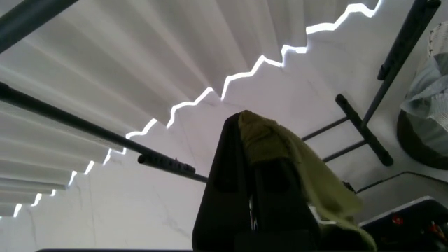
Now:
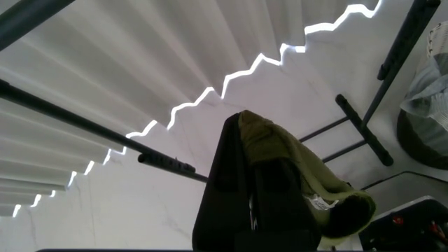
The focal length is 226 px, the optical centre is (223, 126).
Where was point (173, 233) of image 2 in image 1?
[174, 233]
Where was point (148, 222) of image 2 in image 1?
[148, 221]
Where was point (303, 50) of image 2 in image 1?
[304, 51]
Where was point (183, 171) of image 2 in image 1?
[183, 172]
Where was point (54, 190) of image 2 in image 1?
[54, 189]
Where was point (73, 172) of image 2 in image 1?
[74, 172]
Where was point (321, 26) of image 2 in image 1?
[322, 26]
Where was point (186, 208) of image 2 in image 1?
[186, 207]
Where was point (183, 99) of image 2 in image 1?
[183, 98]
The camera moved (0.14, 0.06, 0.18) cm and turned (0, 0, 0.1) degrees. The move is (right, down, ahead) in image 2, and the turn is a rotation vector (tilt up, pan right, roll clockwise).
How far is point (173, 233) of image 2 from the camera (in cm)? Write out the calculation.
Match in image 1: (174, 233)
Lens distortion: small
With the camera's turn undone = (174, 233) rotated by (0, 0, -0.1) degrees = (174, 233)
Parallax in x = 174 − 173 = 1 px, too small to triangulate
Depth ≈ 124.9 cm
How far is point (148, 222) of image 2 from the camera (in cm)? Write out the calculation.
Match in image 1: (148, 221)
Lens distortion: small
With the camera's turn undone = (148, 221) rotated by (0, 0, -0.1) degrees = (148, 221)
Parallax in y = 221 − 222 = -1 px, too small to triangulate
Depth ≈ 132.7 cm
